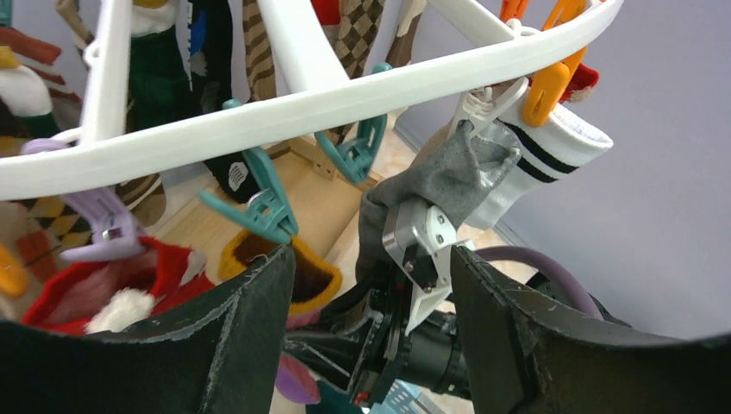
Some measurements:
Question: From the camera, which is not to the left of the other, the teal clip near [259, 207] or the grey sock near [448, 172]?
Answer: the grey sock

Question: If the image were mirrored left-to-right, which side would the grey sock near [448, 172] be on relative to the teal clip near [259, 207], right or left?
Answer: left

